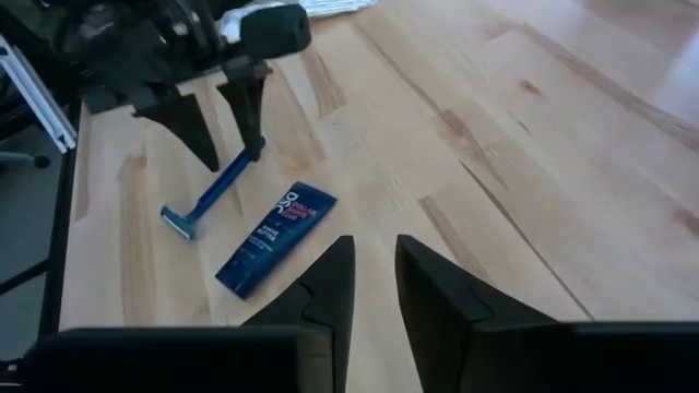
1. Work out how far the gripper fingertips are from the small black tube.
Measured at the fingertips, my distance to the small black tube is 16 centimetres.
